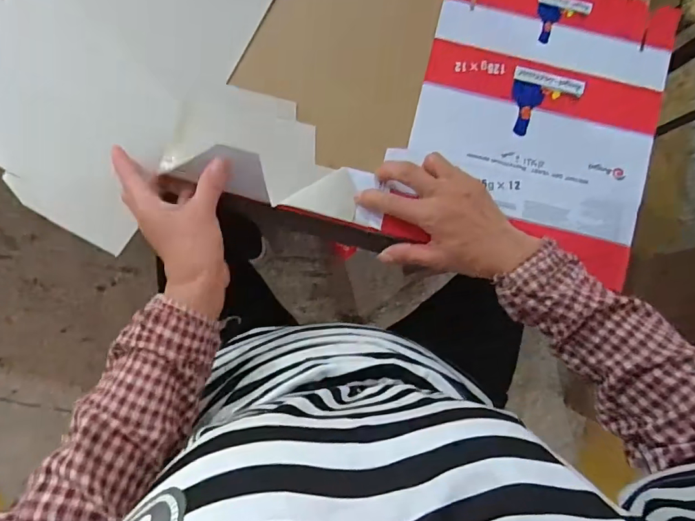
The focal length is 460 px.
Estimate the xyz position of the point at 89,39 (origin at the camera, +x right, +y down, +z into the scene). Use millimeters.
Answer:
(-256, -219, 468)

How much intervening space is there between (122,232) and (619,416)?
0.48 metres

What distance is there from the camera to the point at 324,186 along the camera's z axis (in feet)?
1.50

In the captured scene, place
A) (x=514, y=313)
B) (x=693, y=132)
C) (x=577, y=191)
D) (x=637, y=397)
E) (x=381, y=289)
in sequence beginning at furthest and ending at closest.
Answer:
1. (x=693, y=132)
2. (x=381, y=289)
3. (x=577, y=191)
4. (x=514, y=313)
5. (x=637, y=397)

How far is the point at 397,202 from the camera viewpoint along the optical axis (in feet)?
1.40

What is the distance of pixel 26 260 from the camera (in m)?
1.16

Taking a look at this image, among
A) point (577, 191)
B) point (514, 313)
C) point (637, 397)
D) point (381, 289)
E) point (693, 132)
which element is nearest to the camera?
point (637, 397)

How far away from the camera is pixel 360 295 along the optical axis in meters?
1.18

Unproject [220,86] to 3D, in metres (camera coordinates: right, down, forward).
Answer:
(-0.125, -0.171, 0.465)

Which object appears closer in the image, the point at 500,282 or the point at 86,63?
the point at 500,282

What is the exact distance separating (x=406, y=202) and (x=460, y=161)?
0.09 metres

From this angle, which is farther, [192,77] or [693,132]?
[693,132]

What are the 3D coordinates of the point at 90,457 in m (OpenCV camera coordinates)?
(-0.172, 0.132, 0.305)

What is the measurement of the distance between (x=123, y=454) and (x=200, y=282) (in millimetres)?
134

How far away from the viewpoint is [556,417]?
3.577 ft

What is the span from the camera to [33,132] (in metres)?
0.46

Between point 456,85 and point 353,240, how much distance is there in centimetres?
69.6

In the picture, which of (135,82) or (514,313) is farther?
(135,82)

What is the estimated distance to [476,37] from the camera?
48.1cm

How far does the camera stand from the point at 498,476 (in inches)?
7.76

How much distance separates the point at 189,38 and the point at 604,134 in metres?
0.42

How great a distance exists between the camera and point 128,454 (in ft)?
1.05
